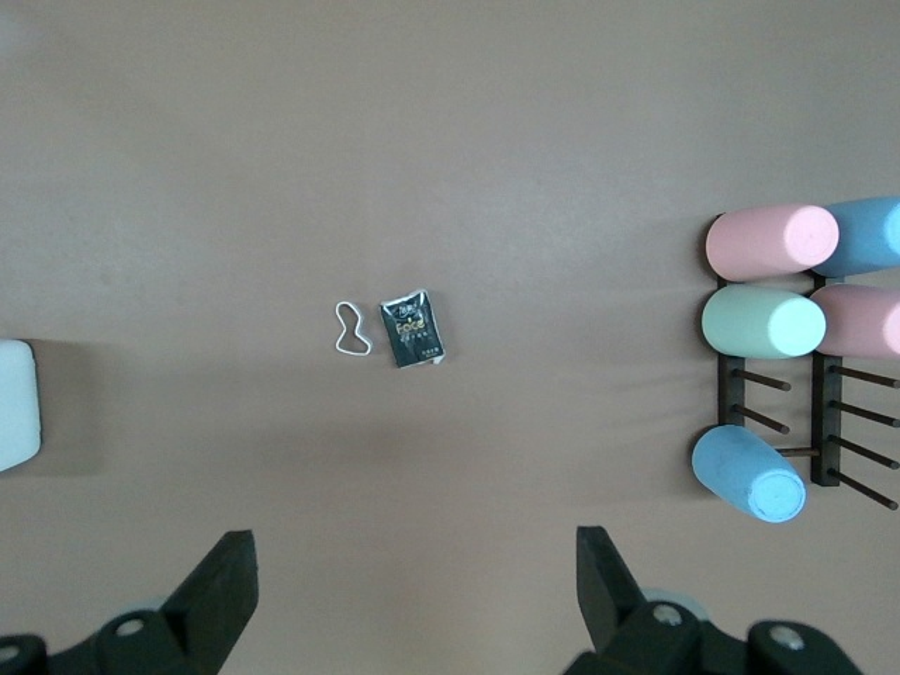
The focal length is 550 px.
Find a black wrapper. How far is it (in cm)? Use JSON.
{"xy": [411, 328], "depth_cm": 58.1}
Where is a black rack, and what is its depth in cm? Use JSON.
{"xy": [826, 422], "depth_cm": 60.0}
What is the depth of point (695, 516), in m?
0.623
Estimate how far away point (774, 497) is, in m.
0.493
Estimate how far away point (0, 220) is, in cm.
60.7
